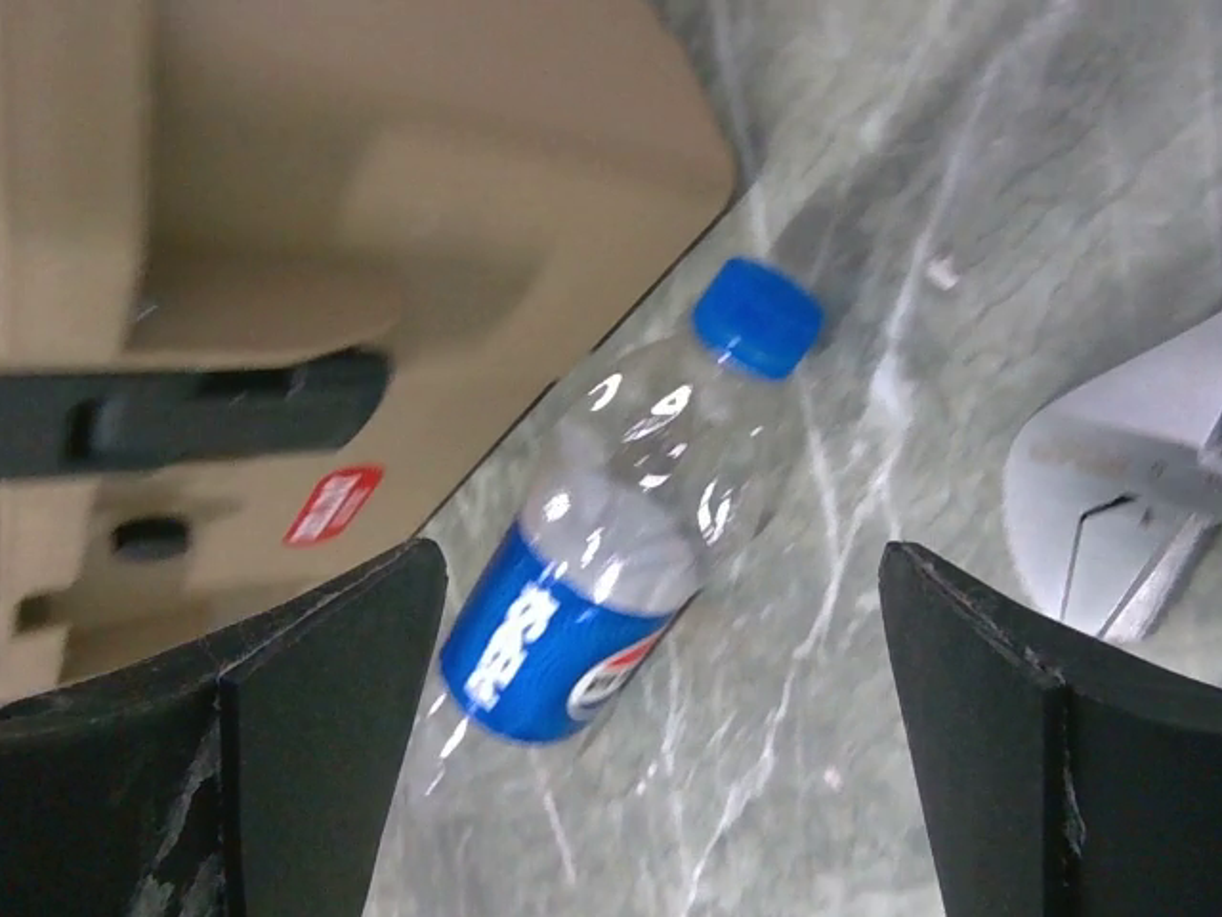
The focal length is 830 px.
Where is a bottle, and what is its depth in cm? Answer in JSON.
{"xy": [659, 472], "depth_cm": 22.1}
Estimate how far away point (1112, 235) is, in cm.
16.9
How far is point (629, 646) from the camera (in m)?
0.251
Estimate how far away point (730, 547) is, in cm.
24.5
